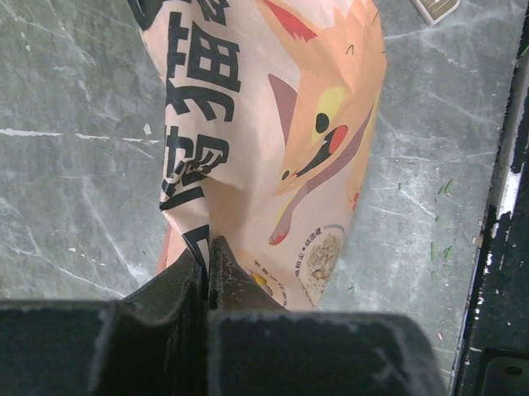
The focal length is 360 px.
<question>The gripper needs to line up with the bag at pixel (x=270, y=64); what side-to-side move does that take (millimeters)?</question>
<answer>About 21 millimeters right, I think.</answer>
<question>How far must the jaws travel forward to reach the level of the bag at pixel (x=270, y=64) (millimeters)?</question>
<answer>The bag at pixel (x=270, y=64) is 33 millimeters ahead.</answer>
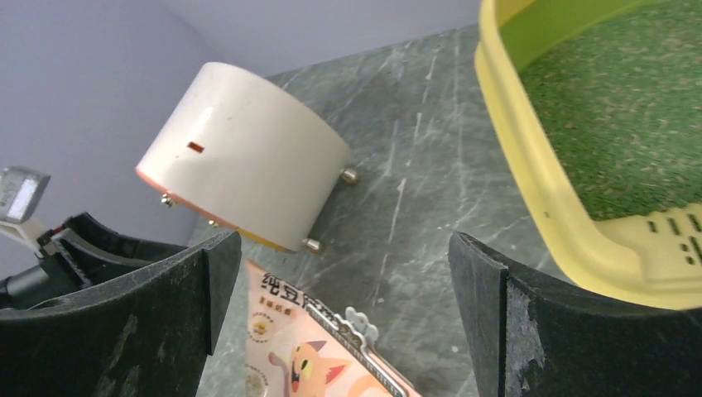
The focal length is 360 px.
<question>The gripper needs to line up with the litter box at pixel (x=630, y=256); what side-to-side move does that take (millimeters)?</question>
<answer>About 203 millimeters right, I think.</answer>
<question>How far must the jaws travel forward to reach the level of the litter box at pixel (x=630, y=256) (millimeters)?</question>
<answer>The litter box at pixel (x=630, y=256) is 52 millimeters ahead.</answer>
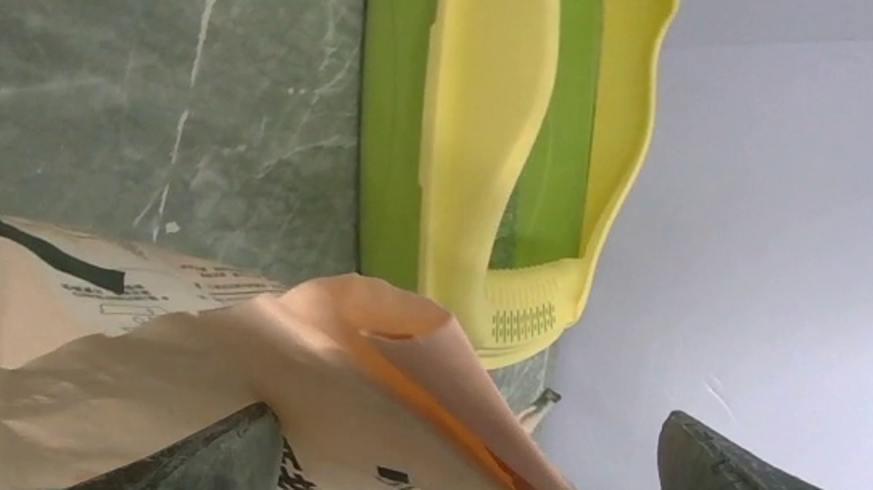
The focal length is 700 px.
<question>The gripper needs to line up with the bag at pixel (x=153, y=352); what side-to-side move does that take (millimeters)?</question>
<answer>About 64 millimeters left, I think.</answer>
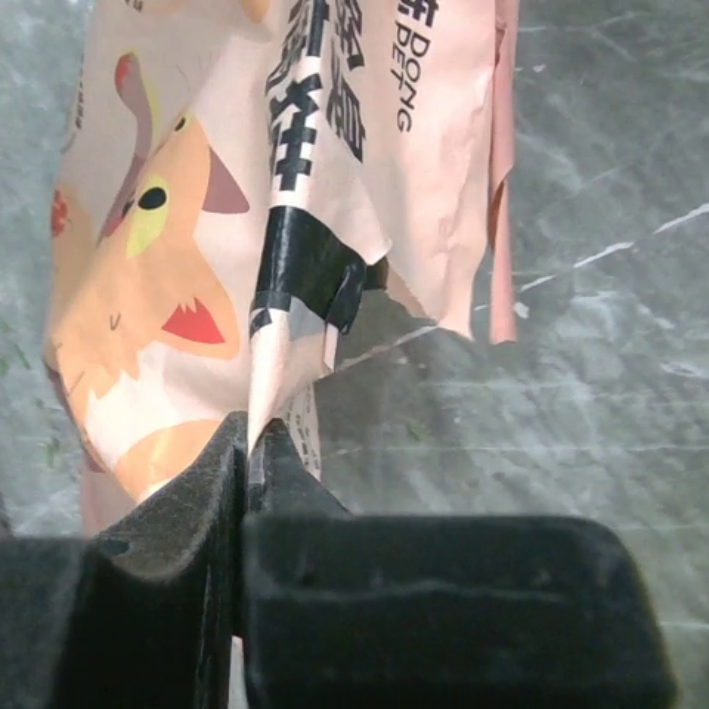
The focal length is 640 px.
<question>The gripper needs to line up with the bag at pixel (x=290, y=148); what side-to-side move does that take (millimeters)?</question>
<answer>About 7 millimeters right, I think.</answer>
